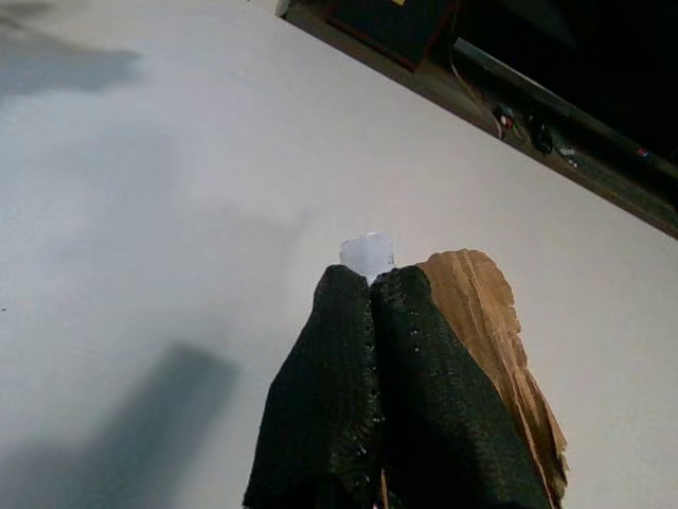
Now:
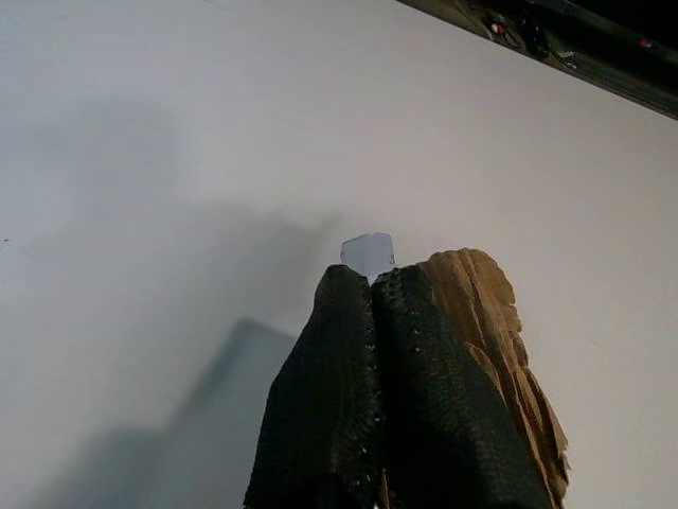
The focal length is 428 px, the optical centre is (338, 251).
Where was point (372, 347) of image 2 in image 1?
on the gripper
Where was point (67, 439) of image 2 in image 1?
out of view
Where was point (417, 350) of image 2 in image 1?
on the gripper
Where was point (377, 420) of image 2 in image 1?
on the gripper
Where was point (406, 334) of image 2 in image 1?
on the gripper
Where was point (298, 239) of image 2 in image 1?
hidden
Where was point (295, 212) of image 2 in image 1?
hidden
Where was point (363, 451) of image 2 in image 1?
on the gripper
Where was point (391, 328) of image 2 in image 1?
on the gripper
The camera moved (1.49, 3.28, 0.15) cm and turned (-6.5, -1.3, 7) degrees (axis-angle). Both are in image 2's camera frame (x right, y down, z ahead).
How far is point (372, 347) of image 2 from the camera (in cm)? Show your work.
Same point in image 1: it moves with the camera, so can't triangulate
Depth by eye ≈ 6.8 cm
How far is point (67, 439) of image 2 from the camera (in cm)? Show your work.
Same point in image 1: out of view, so can't triangulate
Depth by eye ≈ 12.9 cm
